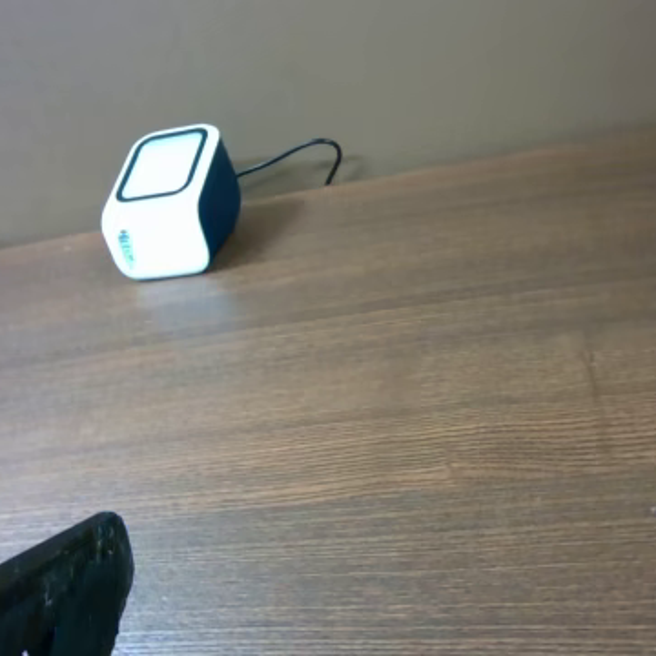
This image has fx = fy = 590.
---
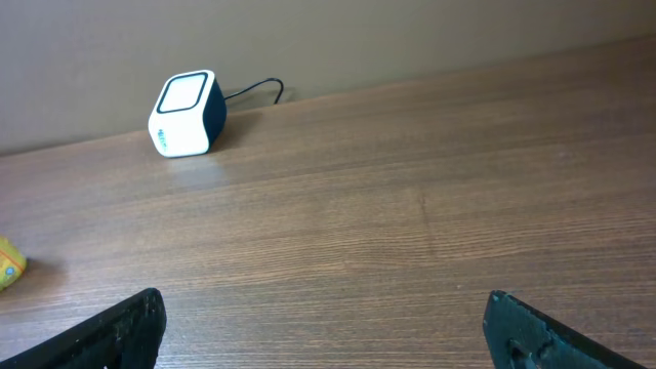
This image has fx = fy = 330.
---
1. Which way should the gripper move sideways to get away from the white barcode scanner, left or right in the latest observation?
right
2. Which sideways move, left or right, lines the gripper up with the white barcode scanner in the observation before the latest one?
left
